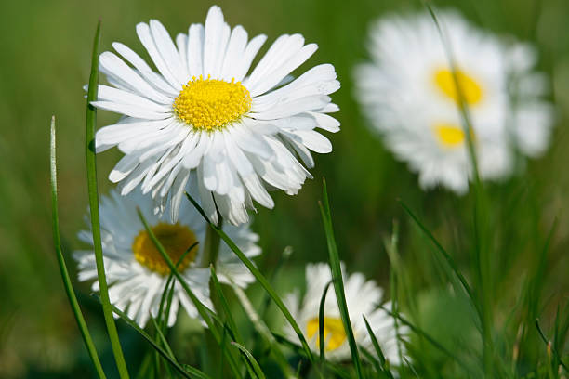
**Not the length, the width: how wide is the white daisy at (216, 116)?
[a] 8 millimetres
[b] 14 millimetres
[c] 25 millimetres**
[c] 25 millimetres

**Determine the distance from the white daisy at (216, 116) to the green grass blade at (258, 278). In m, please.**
0.018 metres.

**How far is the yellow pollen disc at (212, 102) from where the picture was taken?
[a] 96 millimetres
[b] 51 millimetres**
[a] 96 millimetres

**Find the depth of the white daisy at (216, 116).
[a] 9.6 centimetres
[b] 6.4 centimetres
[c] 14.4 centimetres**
[a] 9.6 centimetres

